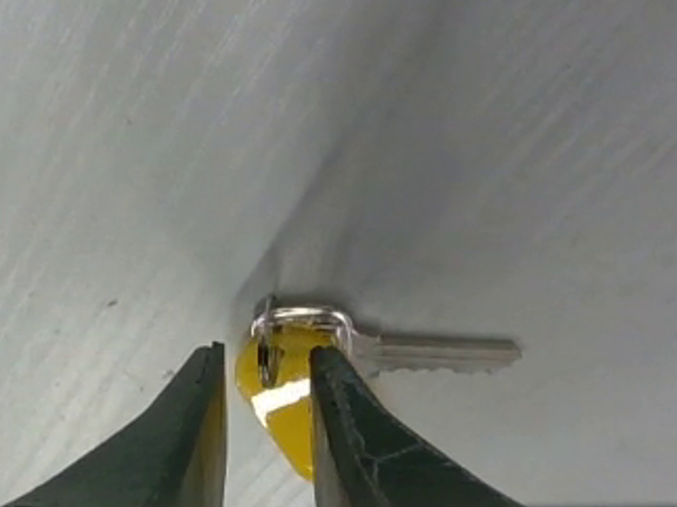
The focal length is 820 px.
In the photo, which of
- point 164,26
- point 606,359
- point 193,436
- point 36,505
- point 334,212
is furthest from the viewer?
point 606,359

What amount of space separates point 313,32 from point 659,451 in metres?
0.120

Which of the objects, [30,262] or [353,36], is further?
[30,262]

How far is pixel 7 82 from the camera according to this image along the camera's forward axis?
0.126 m

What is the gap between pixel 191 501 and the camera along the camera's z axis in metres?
0.082

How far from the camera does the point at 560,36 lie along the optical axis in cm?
12.7

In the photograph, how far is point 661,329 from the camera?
0.162 meters

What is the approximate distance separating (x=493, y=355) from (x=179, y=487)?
0.305ft

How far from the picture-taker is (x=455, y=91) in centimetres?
13.1

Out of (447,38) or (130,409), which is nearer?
(447,38)

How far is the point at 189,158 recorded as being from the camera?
135 millimetres

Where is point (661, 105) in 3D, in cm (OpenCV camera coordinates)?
(5.1, -2.4, 13.5)

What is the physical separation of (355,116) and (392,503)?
71 millimetres

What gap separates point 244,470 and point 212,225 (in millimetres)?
65

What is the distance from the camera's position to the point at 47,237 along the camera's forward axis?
0.143 metres

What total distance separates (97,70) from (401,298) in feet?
0.223

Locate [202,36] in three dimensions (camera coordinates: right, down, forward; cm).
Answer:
(-2.1, -3.3, 12.4)

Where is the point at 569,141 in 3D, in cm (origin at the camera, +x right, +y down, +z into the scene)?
(3.8, -1.8, 13.8)

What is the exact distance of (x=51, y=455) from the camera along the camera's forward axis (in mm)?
175

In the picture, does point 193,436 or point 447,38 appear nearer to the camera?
point 193,436

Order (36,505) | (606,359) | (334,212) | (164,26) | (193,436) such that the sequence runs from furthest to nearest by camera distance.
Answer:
1. (606,359)
2. (334,212)
3. (164,26)
4. (193,436)
5. (36,505)

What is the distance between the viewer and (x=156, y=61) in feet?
0.412

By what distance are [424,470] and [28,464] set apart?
0.390 ft
